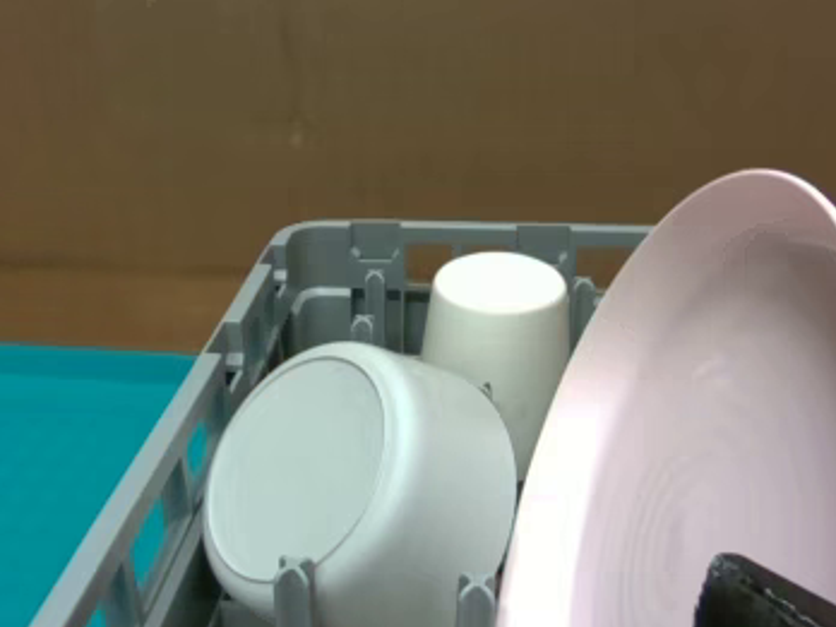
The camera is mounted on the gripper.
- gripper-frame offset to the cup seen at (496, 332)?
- 2.8 inches to the right / 2.7 inches down / 8.4 inches forward
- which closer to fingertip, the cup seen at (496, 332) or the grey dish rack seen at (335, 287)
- The cup
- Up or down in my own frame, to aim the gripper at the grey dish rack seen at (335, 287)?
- Down
